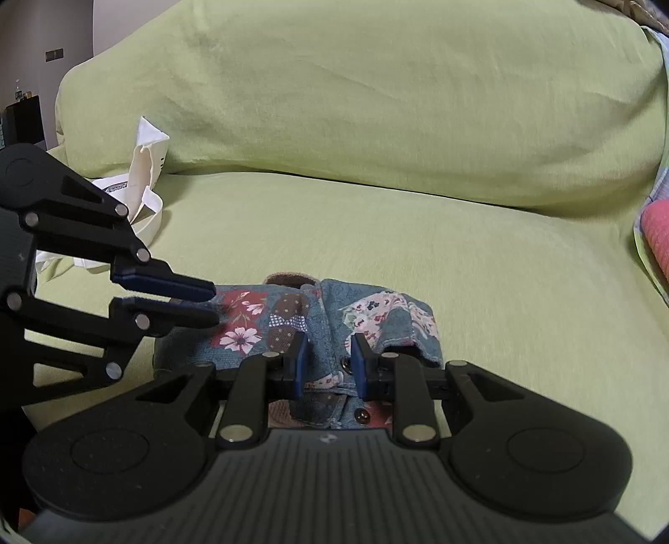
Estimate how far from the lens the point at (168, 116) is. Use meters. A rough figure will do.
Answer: about 0.58 m
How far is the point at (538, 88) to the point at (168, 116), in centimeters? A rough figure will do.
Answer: about 73 cm
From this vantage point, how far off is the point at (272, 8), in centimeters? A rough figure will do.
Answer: about 40 cm
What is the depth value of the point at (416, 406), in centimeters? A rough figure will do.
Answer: about 7 cm
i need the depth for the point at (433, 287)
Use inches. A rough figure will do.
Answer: about 12 in
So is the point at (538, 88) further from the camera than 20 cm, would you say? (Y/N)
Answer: Y
